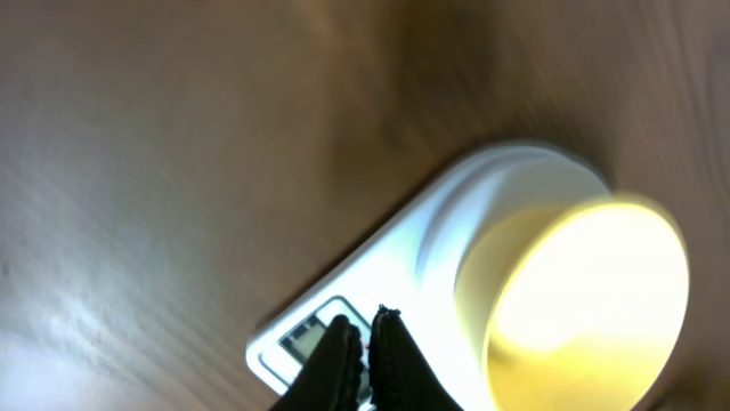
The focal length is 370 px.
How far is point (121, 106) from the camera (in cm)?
16.3
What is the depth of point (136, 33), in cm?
16.0
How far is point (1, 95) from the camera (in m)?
0.149
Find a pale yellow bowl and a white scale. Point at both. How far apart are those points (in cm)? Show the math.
Pale yellow bowl: at (574, 280), depth ≈ 20.7 cm
White scale: at (510, 178), depth ≈ 19.2 cm
Gap in the image plane ≈ 7.0 cm
Depth gap = 20.7 − 19.2 = 1.5 cm
Straight-line distance = √(gap in the image plane² + depth gap²) = √(7.0² + 1.5²) = 7.2 cm
